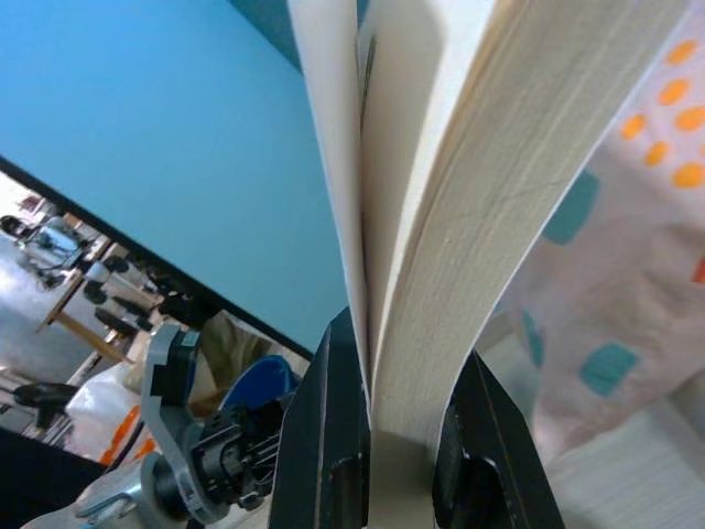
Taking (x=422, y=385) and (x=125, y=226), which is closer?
(x=422, y=385)

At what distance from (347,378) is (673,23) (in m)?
0.061

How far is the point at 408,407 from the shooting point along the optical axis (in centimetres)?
6.6

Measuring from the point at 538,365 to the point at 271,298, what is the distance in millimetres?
624

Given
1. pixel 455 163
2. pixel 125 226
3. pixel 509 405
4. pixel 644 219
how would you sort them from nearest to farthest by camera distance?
pixel 455 163 → pixel 509 405 → pixel 644 219 → pixel 125 226

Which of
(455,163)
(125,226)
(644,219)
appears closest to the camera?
(455,163)

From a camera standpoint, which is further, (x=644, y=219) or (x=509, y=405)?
(x=644, y=219)

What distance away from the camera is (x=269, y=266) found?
83.5 cm

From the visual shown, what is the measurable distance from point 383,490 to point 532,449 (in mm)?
26

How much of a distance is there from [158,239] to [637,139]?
2.405ft

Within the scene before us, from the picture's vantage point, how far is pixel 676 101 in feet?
0.860

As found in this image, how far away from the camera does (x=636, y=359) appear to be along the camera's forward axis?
0.826 ft

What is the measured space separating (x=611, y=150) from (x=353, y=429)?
28.8cm

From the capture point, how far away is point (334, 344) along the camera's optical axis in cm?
8.1

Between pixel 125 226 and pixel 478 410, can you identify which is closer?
pixel 478 410

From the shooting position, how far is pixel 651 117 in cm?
27.0

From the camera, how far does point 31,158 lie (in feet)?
2.317

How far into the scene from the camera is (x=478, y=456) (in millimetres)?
63

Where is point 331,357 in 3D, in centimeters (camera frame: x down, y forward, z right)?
(1.7, 7.8, -0.4)

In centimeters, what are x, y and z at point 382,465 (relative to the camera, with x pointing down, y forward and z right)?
(3.4, 7.3, 0.5)

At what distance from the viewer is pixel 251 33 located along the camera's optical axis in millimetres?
655

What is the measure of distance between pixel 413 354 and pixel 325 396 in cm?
1.8

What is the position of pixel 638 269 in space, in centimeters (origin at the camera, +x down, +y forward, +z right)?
(0.6, 25.3, 16.2)
